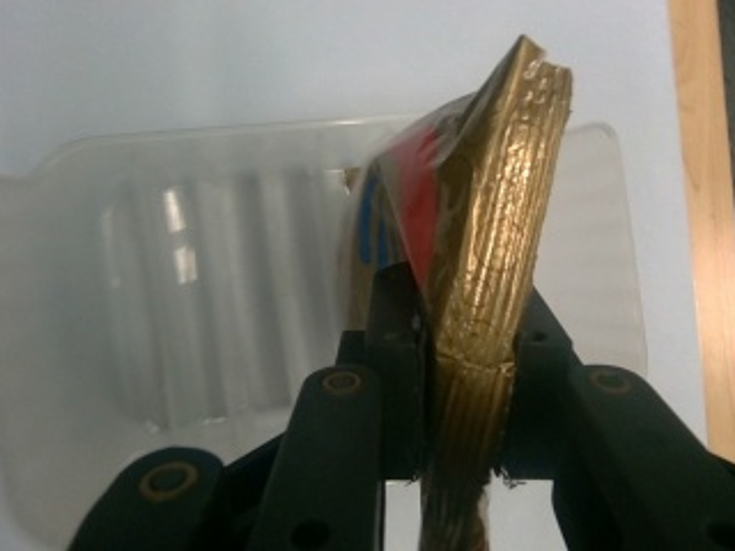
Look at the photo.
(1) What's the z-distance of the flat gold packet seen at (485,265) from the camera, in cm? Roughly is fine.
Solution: 8 cm
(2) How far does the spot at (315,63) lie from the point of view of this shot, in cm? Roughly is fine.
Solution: 27 cm
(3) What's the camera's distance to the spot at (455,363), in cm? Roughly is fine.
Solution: 8 cm
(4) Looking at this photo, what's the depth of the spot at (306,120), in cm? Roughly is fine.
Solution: 27 cm
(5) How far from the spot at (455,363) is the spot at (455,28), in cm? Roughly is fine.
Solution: 26 cm
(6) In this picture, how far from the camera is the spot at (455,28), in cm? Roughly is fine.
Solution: 28 cm
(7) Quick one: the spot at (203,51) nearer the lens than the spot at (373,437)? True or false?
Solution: False
